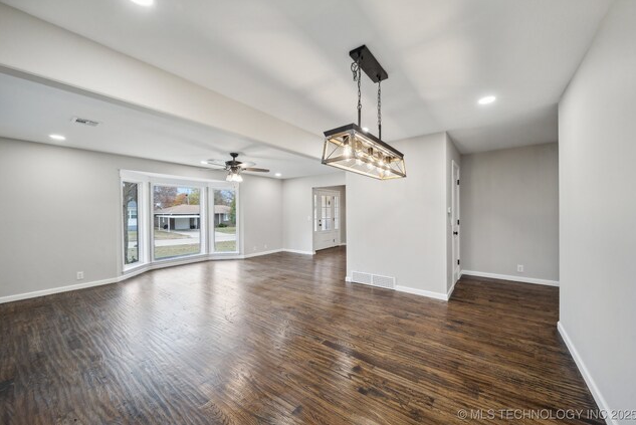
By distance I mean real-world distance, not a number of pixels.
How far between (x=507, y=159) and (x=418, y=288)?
3.29 metres

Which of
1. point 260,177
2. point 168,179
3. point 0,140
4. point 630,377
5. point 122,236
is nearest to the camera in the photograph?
point 630,377

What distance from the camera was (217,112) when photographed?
100 inches

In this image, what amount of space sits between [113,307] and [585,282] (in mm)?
5696

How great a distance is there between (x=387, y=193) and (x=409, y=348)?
2.54 meters

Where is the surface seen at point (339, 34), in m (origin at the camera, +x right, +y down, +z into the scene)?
(0.15, -1.29, 1.70)

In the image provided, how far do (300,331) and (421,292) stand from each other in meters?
2.22

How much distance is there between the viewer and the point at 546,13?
1524mm

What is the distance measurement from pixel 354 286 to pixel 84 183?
18.4 feet

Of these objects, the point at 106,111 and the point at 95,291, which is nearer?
the point at 106,111

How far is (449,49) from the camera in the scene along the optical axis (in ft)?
6.09

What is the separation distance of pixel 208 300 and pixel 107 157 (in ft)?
12.4

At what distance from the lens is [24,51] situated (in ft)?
4.99

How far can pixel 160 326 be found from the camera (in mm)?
3056

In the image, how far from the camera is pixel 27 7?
4.82 feet

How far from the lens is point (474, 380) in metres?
1.99

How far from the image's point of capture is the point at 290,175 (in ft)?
25.7

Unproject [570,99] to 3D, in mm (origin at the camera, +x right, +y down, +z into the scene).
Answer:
(2500, -1116, 2330)

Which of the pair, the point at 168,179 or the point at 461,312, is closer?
the point at 461,312

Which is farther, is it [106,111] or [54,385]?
[106,111]

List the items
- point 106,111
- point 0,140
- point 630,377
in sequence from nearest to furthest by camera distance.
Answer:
1. point 630,377
2. point 106,111
3. point 0,140

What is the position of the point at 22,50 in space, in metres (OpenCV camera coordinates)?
(-1.90, -1.04, 1.51)

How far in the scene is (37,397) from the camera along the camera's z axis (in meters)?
1.88
